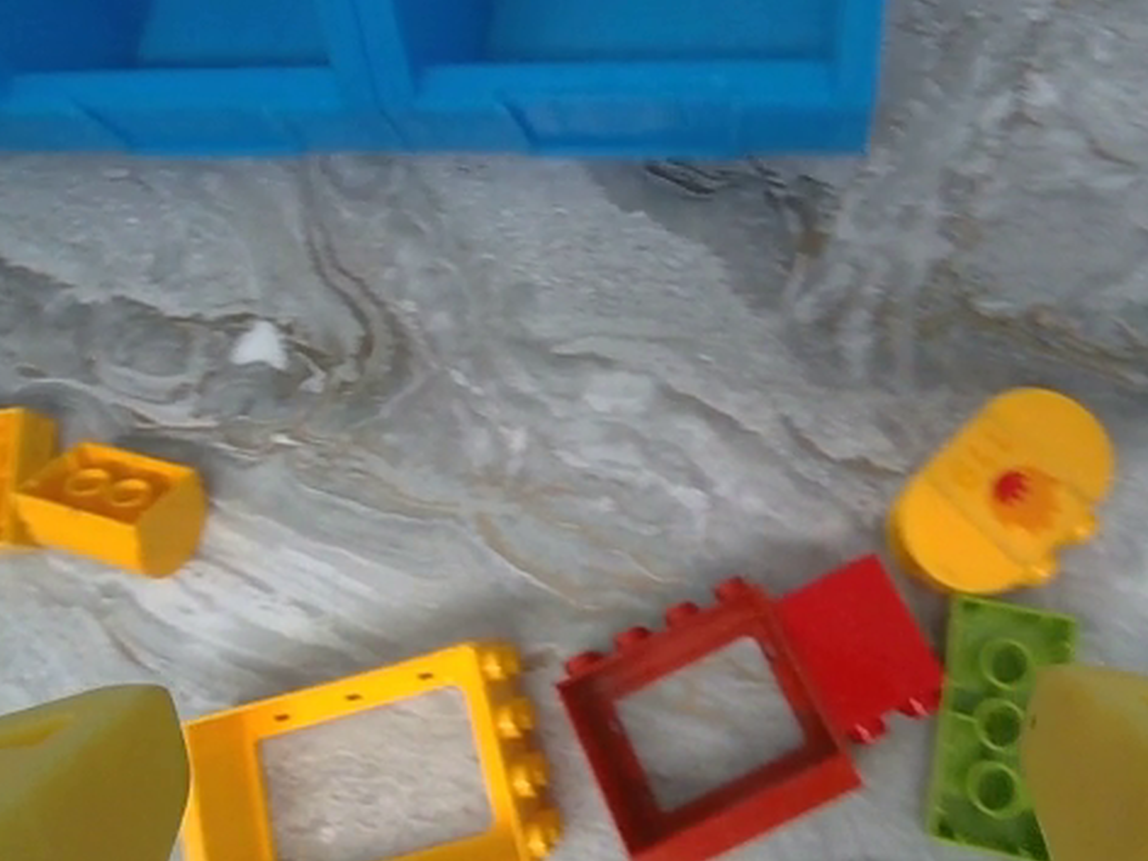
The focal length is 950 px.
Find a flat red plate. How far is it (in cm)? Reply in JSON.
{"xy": [862, 640], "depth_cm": 25.2}
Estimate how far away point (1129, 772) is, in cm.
7.7
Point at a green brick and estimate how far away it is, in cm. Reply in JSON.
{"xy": [995, 721], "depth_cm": 25.2}
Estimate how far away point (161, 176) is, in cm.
37.4
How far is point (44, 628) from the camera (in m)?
0.326
